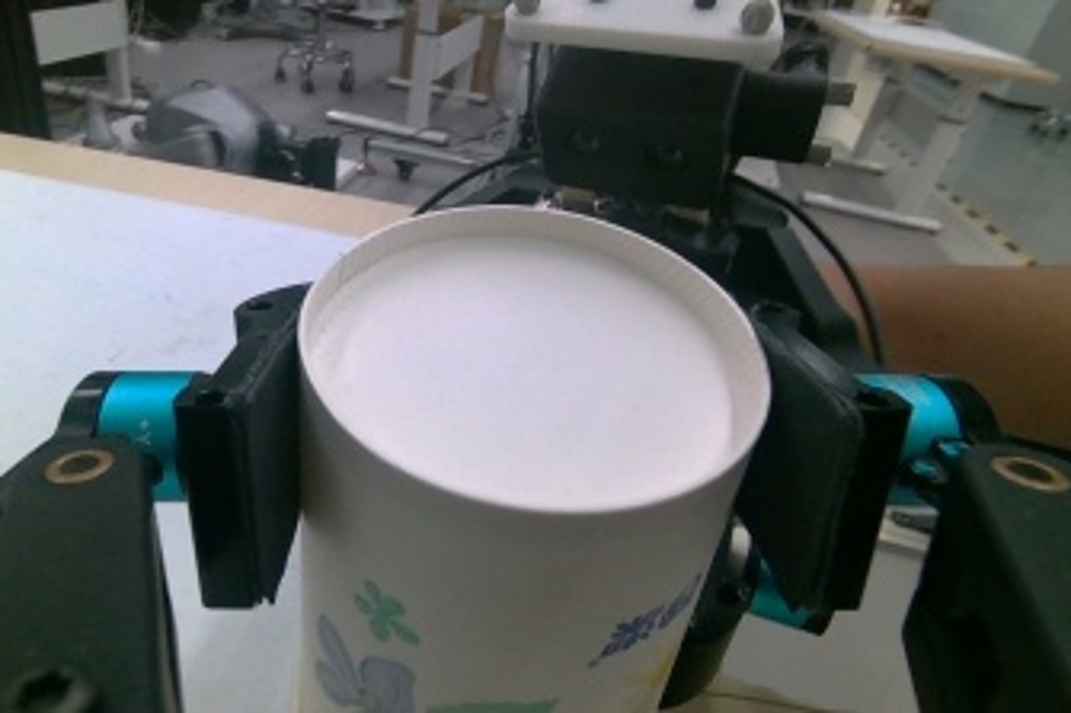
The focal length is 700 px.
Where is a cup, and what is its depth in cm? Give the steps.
Location: (519, 426)
Opposite edges: (305, 460), (746, 460)
Size in pixels = 746 − 305 = 441 px
True size ≈ 4.8 cm
Depth = focal length × true size ÷ size in pixels = 700 × 4.8 ÷ 441 = 7.6 cm
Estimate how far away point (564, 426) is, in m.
0.076
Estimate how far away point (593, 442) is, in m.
0.074
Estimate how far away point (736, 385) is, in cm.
8.1
